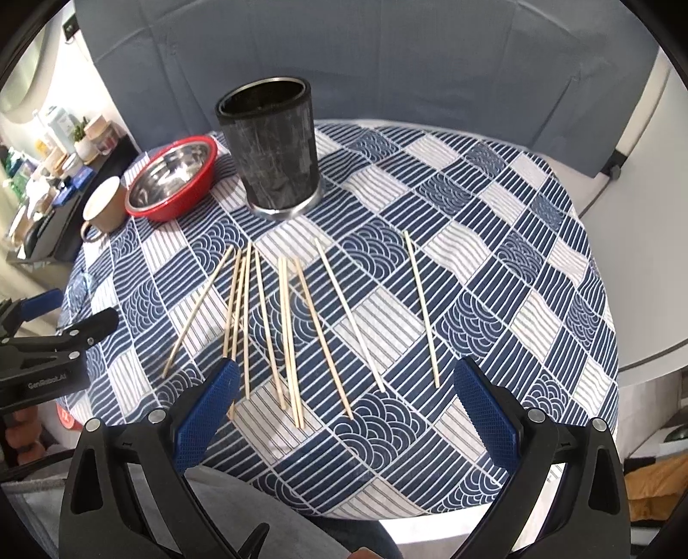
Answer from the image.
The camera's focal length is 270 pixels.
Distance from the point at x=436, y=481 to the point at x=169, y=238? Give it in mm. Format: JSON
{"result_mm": 470}
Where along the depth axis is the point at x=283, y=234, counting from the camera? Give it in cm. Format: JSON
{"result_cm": 32.8}
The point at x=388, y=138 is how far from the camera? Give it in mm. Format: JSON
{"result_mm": 412}
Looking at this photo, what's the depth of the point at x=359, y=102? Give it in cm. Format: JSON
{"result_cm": 39.5}
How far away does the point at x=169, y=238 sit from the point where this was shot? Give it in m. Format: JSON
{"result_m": 0.335}
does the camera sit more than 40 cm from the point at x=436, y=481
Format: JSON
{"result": false}
